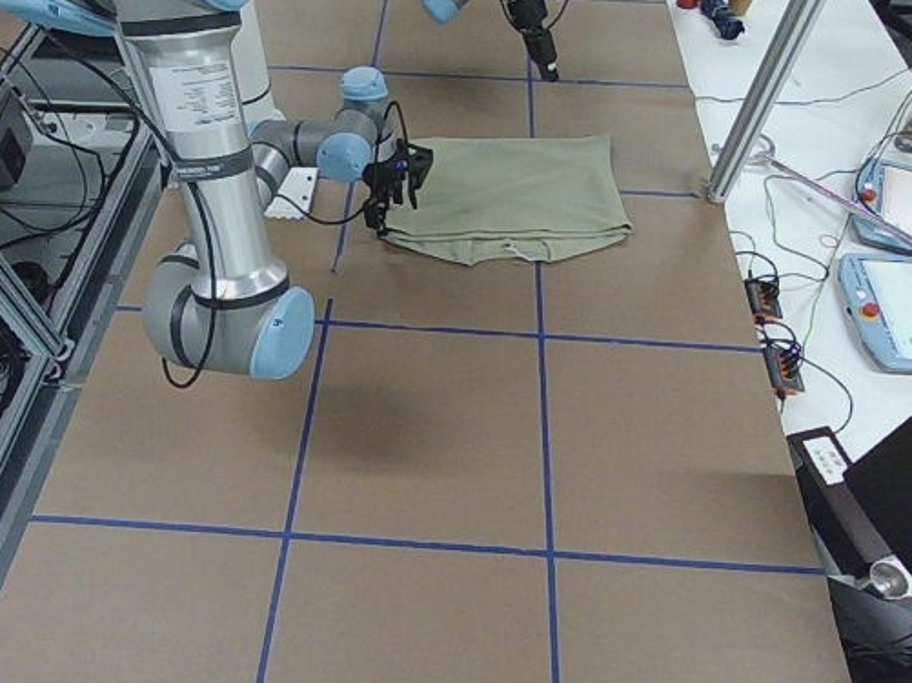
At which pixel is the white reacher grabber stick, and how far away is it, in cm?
(838, 197), 158.4 cm
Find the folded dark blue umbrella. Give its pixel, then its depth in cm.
(714, 8), 202.7 cm
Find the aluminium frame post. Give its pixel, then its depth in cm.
(805, 13), 109.4 cm
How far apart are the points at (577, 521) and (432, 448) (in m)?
0.255
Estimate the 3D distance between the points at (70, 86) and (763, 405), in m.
3.198
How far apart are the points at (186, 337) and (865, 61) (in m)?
2.091
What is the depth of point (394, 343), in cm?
122.4
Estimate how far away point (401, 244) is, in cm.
135.7
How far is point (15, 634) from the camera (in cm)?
93.6
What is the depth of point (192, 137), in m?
0.688
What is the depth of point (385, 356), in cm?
120.9
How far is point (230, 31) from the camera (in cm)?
65.5
